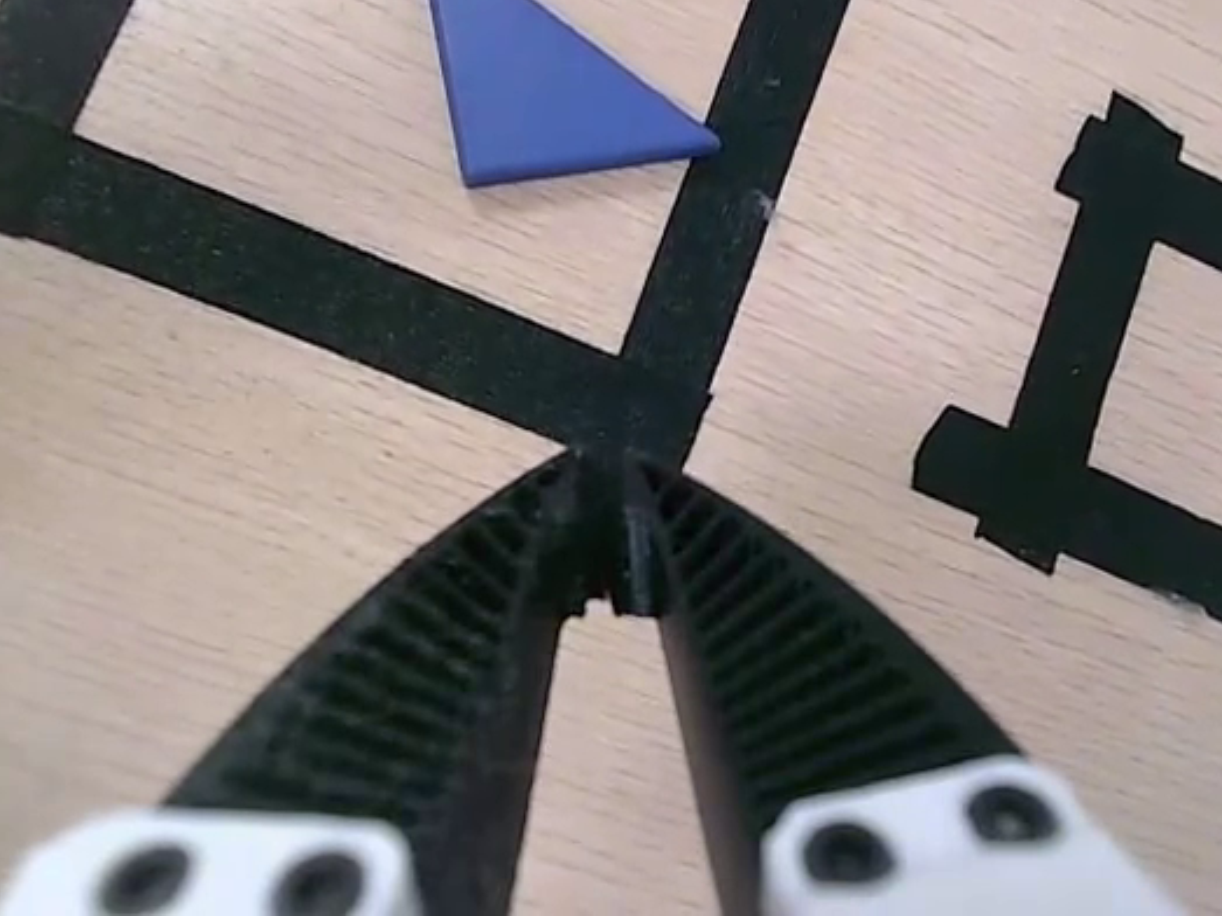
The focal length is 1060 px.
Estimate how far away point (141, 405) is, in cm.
17.8
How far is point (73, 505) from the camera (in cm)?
17.4
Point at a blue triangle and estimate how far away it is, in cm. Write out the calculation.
Position in the image: (543, 103)
Edge pixels: (463, 176), (573, 28)
Size in the image = sqrt((573 - 463)**2 + (176 - 28)**2) = 184 px
True size ~ 3.4 cm
Depth = focal length * true size / size in the image = 1060 * 3.4 / 184 = 19.6 cm
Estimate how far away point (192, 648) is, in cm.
17.6
